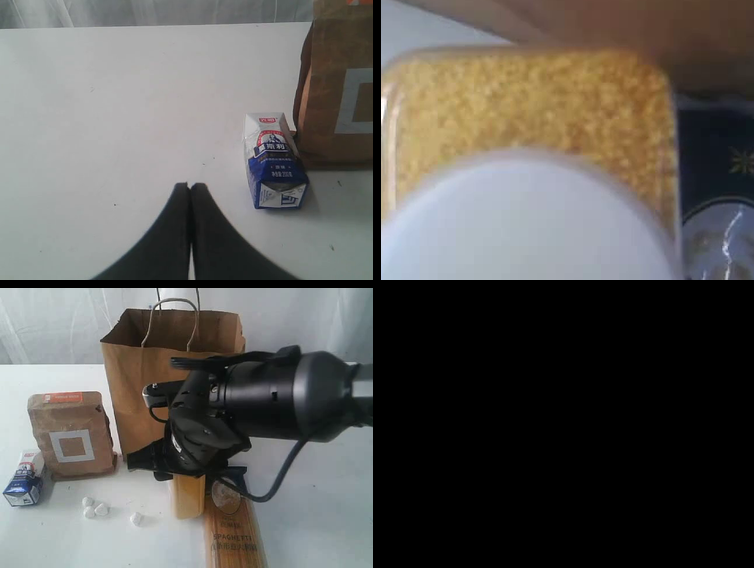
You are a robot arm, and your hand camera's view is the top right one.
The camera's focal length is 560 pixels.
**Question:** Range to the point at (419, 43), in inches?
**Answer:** Approx. 9.6 inches

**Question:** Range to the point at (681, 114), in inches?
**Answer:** Approx. 8.6 inches

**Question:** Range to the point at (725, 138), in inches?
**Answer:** Approx. 8.6 inches

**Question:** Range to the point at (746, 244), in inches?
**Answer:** Approx. 8.3 inches

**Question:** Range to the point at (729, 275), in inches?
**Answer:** Approx. 8.2 inches

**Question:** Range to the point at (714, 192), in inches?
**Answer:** Approx. 8.4 inches

